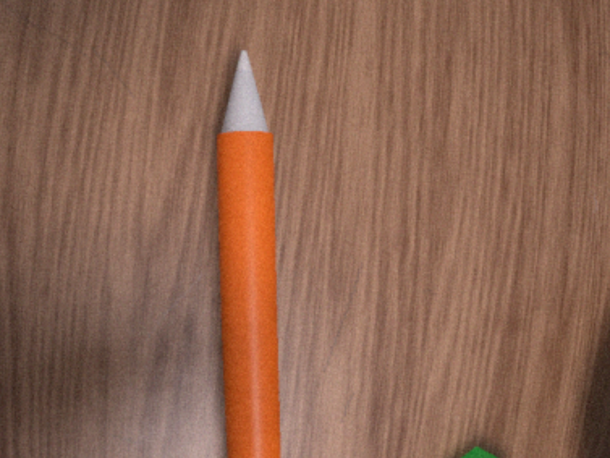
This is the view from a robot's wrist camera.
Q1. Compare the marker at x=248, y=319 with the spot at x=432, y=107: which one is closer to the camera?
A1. The marker at x=248, y=319.

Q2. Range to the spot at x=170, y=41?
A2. 160 mm.

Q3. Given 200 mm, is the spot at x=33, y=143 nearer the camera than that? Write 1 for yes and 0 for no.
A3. 1

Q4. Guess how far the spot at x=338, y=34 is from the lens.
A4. 175 mm.

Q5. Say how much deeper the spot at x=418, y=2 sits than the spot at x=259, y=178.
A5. 30 mm.

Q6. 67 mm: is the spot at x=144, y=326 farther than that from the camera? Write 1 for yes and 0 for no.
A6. 1

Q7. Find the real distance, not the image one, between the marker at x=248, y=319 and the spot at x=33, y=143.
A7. 72 mm.

